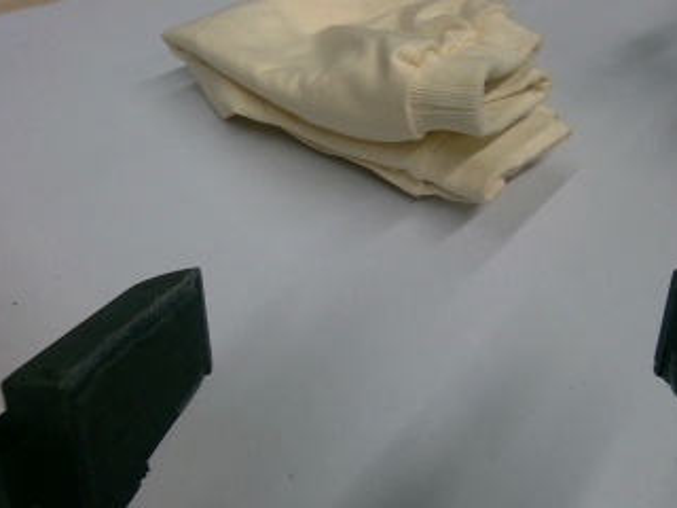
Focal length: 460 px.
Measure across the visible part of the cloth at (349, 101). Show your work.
Physical span ≈ 17.0 cm
Edge pixels: (212, 101), (540, 101)
Span in pixels = 540 - 212 = 328 px
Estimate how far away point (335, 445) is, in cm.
14.9
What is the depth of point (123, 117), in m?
0.256
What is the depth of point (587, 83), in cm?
31.7
